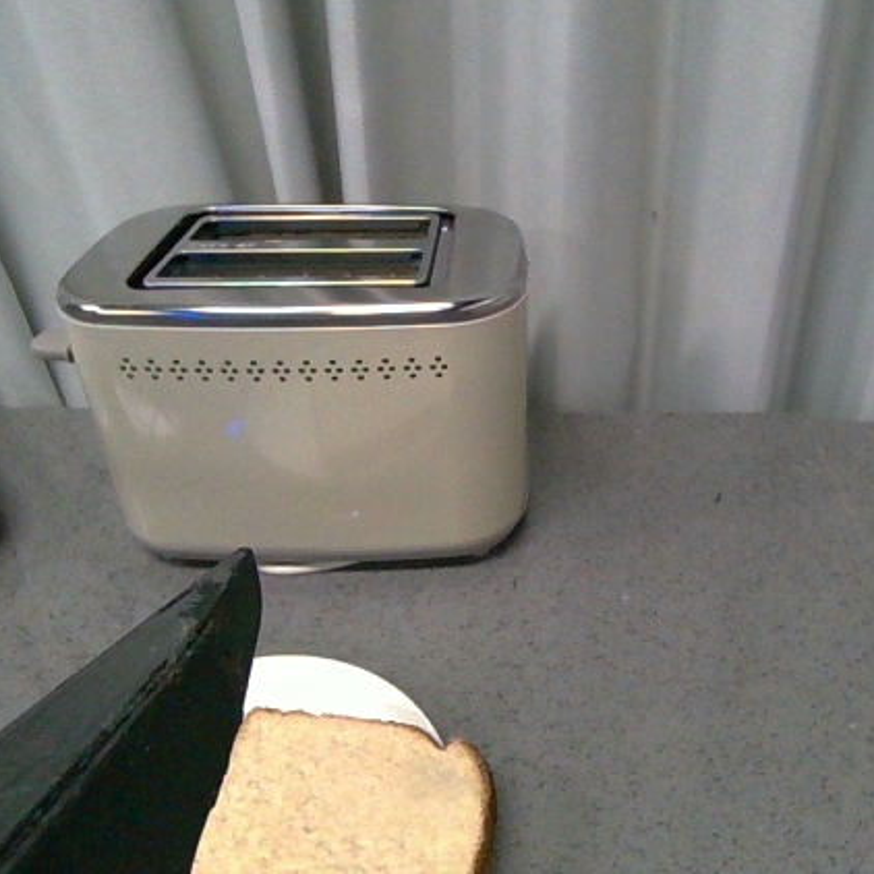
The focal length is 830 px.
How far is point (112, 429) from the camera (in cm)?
44.6
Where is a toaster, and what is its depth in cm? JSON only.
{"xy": [303, 371], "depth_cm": 42.1}
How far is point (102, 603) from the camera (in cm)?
48.2
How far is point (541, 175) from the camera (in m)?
0.586
